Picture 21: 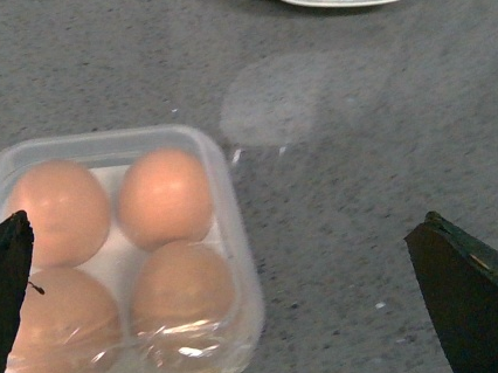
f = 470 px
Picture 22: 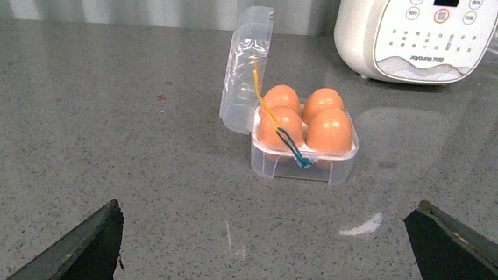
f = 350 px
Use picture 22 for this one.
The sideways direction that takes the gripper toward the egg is right.
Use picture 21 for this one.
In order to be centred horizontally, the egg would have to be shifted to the right.
